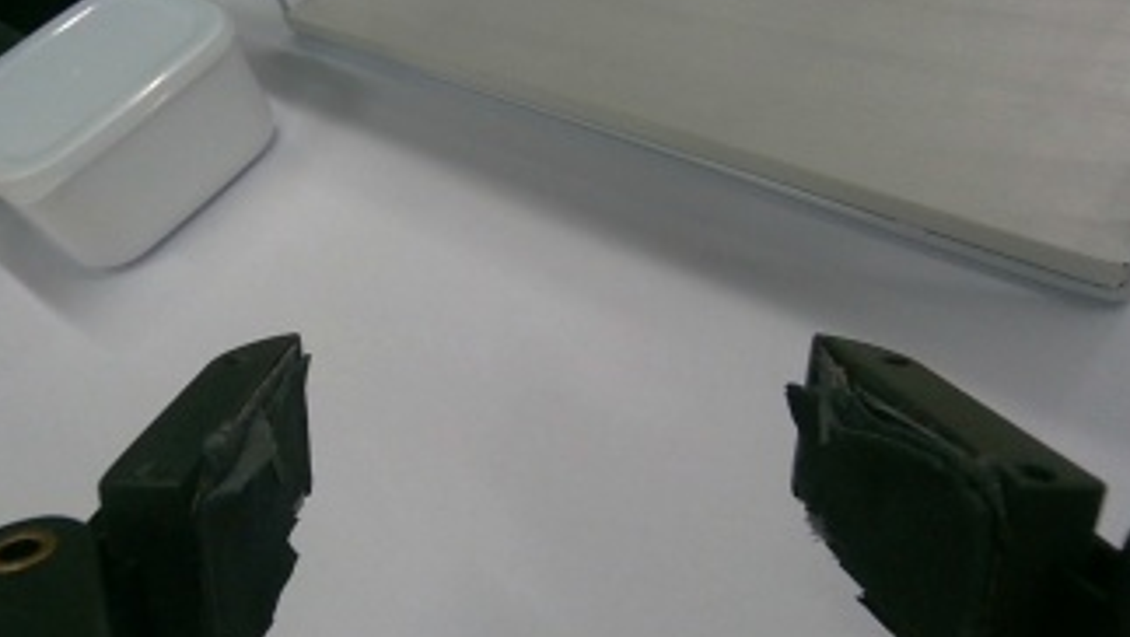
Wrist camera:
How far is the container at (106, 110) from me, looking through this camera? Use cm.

30.2 cm

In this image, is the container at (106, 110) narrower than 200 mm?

Yep

